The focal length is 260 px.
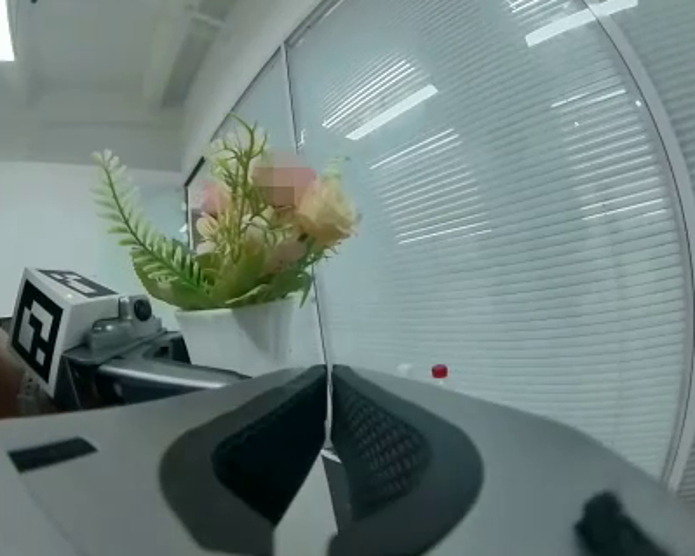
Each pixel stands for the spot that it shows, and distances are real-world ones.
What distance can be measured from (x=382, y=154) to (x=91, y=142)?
326.2cm

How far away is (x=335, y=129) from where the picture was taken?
2.920 ft

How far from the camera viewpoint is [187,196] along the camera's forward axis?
246.1 cm

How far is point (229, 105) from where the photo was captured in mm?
1491

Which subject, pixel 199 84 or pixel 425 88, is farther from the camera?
pixel 199 84

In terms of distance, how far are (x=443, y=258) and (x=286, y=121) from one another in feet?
3.113

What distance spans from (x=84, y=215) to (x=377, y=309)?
9.811 feet

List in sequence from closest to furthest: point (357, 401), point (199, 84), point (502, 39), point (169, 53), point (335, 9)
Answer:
point (357, 401)
point (502, 39)
point (335, 9)
point (169, 53)
point (199, 84)

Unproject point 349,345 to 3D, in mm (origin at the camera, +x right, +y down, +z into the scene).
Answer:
(8, 253, 980)

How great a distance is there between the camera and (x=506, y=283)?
60.7cm

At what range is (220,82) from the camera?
63.74 inches

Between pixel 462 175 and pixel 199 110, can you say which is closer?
pixel 462 175

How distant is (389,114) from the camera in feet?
2.418

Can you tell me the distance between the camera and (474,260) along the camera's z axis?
65.2cm

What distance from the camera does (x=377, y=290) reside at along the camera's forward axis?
866 mm

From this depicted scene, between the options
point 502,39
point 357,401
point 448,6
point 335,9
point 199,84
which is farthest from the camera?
point 199,84

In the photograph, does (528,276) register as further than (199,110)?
No

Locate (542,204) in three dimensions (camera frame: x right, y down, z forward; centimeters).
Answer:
(45.4, -15.4, 52.2)

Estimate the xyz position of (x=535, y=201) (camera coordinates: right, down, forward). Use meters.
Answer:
(0.443, -0.164, 0.531)

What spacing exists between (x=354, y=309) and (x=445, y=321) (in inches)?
12.91

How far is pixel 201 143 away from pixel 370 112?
190.1 centimetres

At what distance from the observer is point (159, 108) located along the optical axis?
2.293m

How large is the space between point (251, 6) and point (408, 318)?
233.2cm
